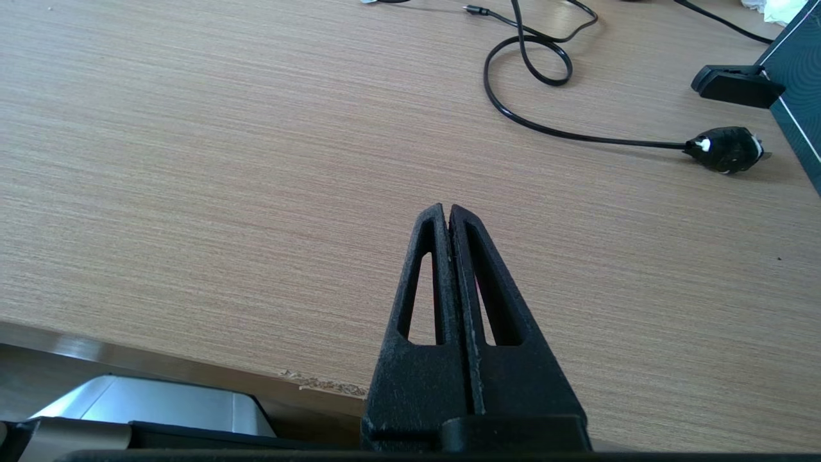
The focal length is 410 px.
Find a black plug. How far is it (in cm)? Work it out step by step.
Location: (724, 149)
Edge pixels: (719, 127), (730, 173)
Span in the image = sqrt((730 - 719)^2 + (173 - 127)^2) = 47 px
Actual span: about 3.5 cm
Depth = focal length * actual span / span in the image = 410 * 3.5 / 47 = 30.5 cm
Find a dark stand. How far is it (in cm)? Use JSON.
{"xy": [737, 86], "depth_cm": 34.7}
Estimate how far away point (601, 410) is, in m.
0.185
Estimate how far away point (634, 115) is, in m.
0.333
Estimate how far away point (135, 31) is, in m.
0.332
